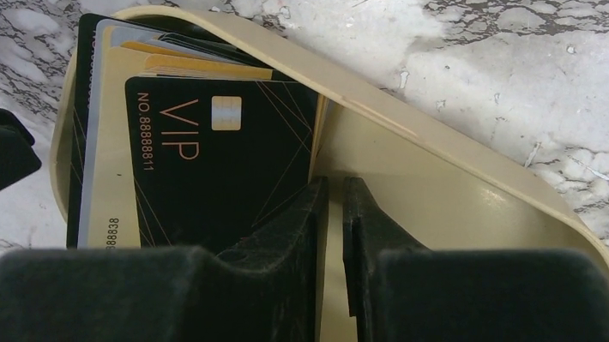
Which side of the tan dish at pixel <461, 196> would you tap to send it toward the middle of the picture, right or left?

right

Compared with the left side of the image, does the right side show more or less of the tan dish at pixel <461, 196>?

more

